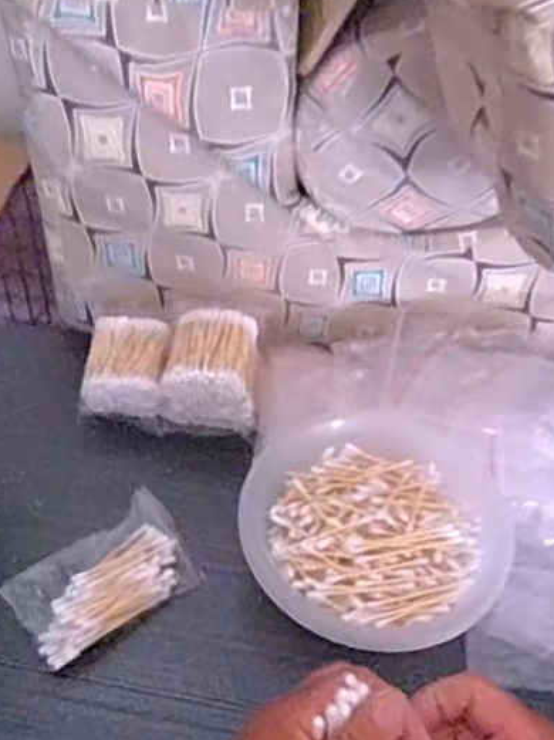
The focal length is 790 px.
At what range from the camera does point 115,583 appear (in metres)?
0.502

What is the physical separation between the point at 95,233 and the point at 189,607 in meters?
0.292

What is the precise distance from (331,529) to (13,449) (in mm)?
253

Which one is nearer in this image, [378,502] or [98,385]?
[378,502]

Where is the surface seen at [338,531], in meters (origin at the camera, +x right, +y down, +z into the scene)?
(0.039, 0.104, 0.507)

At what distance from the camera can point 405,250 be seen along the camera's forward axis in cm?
61.4

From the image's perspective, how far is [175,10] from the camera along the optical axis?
0.486 m

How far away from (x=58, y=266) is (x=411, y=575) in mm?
365

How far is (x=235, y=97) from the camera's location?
0.508 metres

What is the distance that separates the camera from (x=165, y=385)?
0.572 metres

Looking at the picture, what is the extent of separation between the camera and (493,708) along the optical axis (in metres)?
0.365

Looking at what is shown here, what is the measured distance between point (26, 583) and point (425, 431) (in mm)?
291

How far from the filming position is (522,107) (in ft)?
1.292

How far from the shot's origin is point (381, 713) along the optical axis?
338 millimetres

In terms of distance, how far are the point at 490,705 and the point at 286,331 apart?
1.203 ft

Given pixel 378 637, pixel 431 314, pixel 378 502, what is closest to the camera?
pixel 378 637

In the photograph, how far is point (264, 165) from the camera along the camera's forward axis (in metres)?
0.543

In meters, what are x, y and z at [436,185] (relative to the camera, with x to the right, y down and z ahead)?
(0.110, -0.127, 0.566)

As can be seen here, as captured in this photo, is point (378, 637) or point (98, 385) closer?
point (378, 637)

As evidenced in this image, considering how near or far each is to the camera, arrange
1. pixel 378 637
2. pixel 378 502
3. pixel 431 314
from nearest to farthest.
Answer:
pixel 378 637, pixel 378 502, pixel 431 314

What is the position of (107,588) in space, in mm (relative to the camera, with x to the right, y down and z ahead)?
(-109, 141, 499)

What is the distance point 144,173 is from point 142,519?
0.792 feet

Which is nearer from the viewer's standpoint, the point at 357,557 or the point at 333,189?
the point at 357,557
